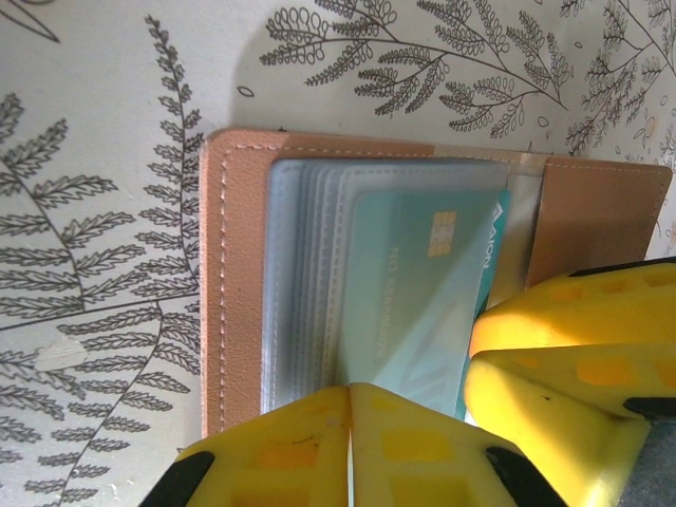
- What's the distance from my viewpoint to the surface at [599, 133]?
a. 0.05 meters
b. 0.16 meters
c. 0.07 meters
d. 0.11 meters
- b
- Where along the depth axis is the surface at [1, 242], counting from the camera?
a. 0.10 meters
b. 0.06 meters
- b
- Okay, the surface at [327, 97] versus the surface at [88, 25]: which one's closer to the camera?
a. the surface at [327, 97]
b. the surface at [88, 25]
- b
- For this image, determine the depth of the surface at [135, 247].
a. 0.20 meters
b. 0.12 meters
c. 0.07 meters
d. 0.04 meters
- c
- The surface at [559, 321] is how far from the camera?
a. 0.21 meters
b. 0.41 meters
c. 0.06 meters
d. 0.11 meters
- d
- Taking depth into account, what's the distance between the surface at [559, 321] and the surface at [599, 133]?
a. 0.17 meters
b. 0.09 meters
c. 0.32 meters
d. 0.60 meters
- b
